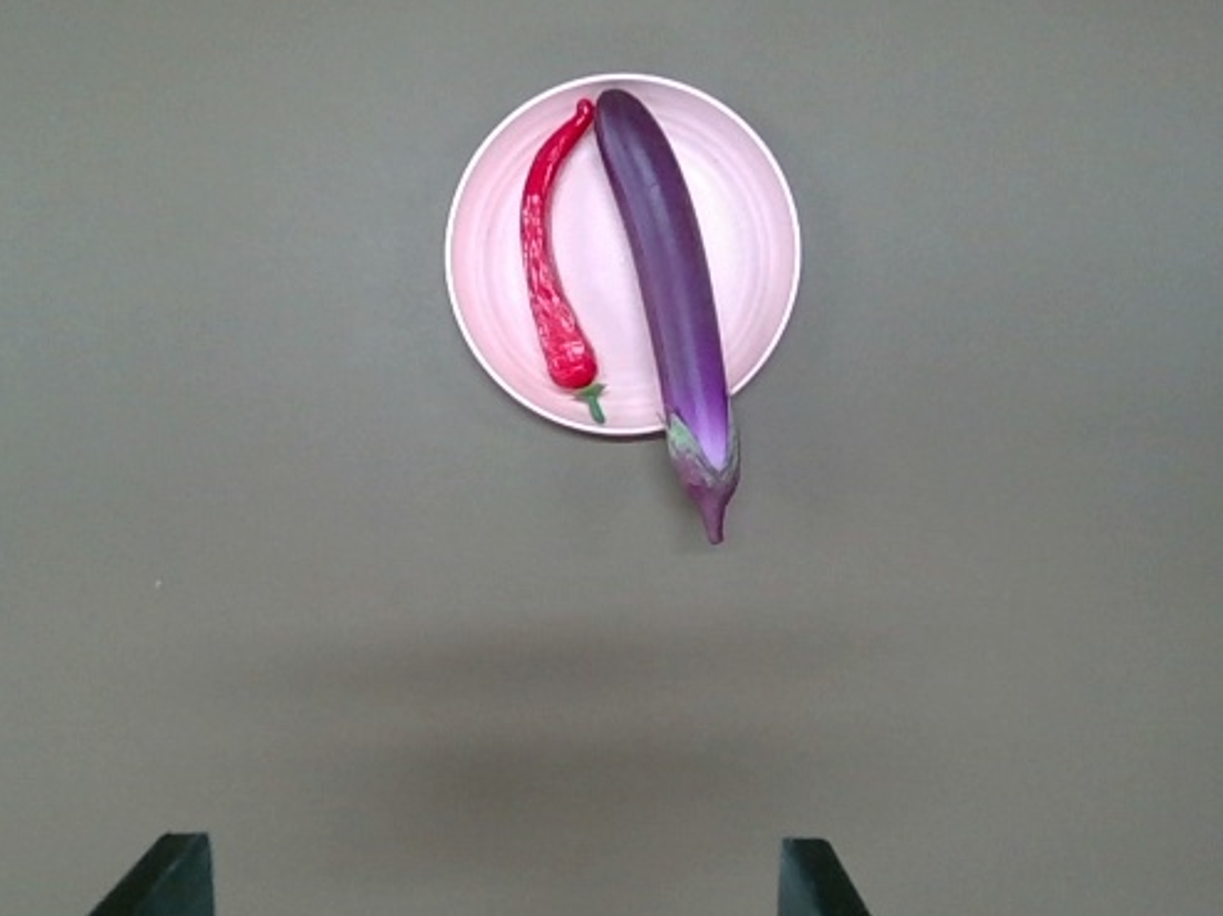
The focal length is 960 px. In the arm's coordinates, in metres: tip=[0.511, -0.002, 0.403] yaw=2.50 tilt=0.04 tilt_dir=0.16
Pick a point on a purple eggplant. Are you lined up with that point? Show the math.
Purple eggplant: pixel (637, 152)
Going straight down, the gripper lands at: (563, 519)
Gap right in the image ≈ 0.045 m
Gap up in the image ≈ 0.200 m
Image right, in the arm's axes = (cos(yaw), sin(yaw)) = (cos(2.50), sin(2.50)) = (-0.801, 0.598)
Image up, in the arm's axes = (-sin(yaw), cos(yaw)) = (-0.598, -0.801)
Move = gap right × image right + gap up × image up = 0.045 × (-0.801, 0.598) + 0.200 × (-0.598, -0.801) = (-0.156, -0.133) m
Target = tip + move = (0.511, -0.002) + (-0.156, -0.133) = (0.355, -0.135) m
Length of the move = √((-0.156)² + (-0.133)²) = 0.205 m
Lined up (within 0.02 m)? 0.205 ≥ 0.02, so no
